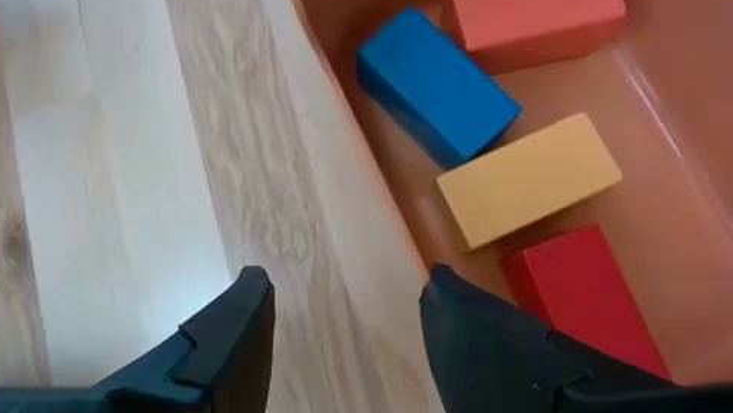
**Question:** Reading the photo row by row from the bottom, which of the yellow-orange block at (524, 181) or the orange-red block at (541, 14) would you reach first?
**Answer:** The yellow-orange block

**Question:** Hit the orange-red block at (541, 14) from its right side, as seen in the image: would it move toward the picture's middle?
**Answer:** Yes

